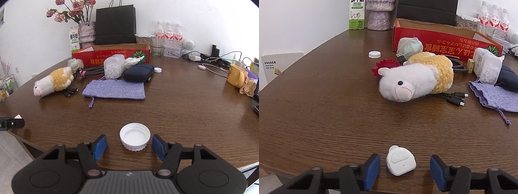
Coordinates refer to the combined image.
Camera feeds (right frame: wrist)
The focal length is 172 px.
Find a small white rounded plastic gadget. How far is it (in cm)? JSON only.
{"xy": [401, 164], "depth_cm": 16.1}
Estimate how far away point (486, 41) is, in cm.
52.6
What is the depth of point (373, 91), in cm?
27.9
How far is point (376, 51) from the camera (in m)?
0.445
